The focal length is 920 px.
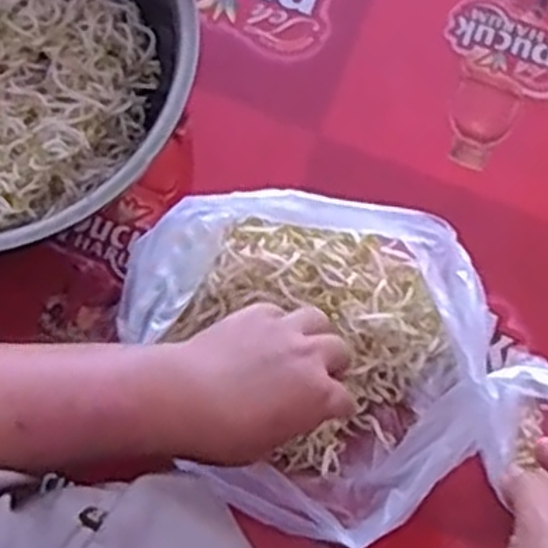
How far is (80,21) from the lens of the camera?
657 millimetres

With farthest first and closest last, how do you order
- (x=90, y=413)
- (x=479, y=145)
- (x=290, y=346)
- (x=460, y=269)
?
(x=479, y=145) → (x=460, y=269) → (x=290, y=346) → (x=90, y=413)

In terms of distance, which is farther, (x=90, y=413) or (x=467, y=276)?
(x=467, y=276)

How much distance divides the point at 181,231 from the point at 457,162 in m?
0.232

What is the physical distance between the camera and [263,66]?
2.321 feet

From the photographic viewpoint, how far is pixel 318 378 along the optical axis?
491mm

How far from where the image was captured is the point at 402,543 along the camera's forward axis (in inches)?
29.90

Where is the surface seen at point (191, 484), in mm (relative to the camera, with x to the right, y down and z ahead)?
(-41, 103, 464)

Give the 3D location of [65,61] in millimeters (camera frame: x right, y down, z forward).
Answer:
(-152, -156, 652)

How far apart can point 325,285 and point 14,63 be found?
10.96 inches

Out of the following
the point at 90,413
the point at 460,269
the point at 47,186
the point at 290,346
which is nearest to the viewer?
the point at 90,413

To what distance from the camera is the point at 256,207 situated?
589mm

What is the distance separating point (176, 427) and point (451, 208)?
0.322m

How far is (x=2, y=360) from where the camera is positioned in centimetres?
42.2

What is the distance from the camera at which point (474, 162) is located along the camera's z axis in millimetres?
700

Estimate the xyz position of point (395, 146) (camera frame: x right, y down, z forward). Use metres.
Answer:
(0.092, -0.097, 0.700)

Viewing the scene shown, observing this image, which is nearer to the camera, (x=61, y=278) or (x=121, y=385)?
(x=121, y=385)

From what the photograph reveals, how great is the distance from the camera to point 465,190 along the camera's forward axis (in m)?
0.696

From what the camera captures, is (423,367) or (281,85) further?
(281,85)

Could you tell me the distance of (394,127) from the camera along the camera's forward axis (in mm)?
703

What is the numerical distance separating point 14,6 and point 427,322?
0.375m

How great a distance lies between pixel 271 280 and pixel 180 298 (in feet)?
0.205

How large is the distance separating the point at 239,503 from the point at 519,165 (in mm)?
331
